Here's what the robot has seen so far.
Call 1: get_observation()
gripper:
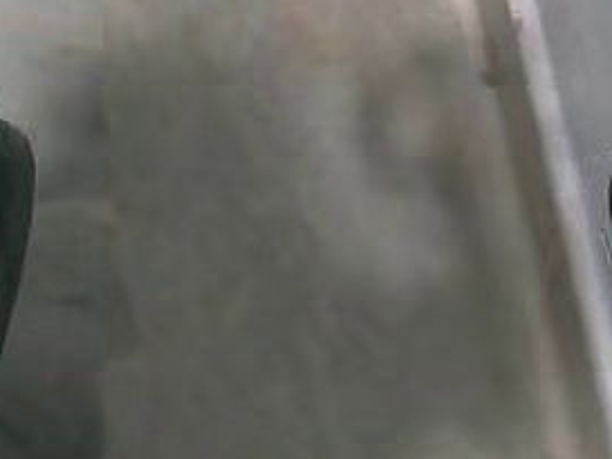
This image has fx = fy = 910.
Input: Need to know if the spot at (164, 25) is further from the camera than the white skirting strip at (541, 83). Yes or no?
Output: Yes.
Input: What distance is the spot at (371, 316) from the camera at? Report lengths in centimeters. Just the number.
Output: 68.0
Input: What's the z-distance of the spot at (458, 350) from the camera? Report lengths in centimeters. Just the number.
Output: 67.6
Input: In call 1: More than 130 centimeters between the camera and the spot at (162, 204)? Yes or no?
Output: No.
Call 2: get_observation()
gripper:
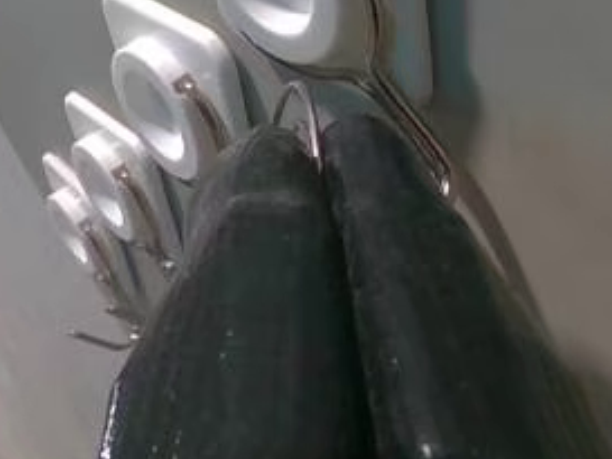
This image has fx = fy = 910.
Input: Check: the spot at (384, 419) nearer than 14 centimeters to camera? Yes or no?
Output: Yes.
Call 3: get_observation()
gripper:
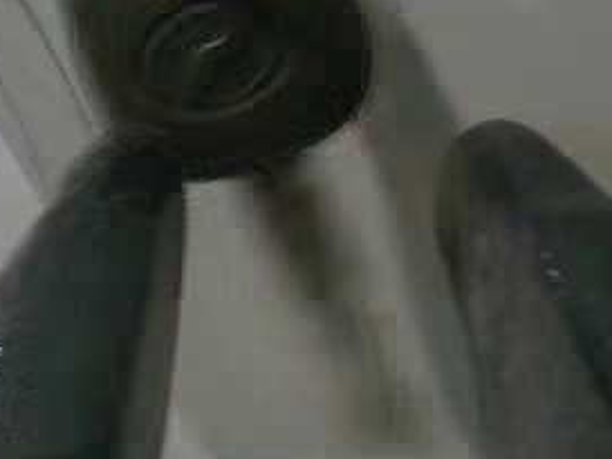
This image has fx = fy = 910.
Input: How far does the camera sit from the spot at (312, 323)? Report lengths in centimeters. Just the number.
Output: 17.2
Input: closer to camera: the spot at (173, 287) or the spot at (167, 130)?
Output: spot at (173, 287)
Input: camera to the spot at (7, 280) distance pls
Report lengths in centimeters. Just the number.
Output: 7.1
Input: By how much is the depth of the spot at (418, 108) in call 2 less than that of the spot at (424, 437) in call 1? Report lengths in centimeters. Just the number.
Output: 56.2
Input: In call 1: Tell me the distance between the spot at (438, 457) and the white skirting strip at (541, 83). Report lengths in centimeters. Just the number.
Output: 27.0
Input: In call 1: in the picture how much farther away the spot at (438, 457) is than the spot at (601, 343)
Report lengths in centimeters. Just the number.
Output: 8.9
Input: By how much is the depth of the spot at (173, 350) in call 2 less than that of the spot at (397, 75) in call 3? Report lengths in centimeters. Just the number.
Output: 4.5
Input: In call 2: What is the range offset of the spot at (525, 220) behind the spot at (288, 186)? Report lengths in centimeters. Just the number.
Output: 2.5
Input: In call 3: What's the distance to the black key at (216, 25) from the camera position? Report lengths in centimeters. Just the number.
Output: 10.4
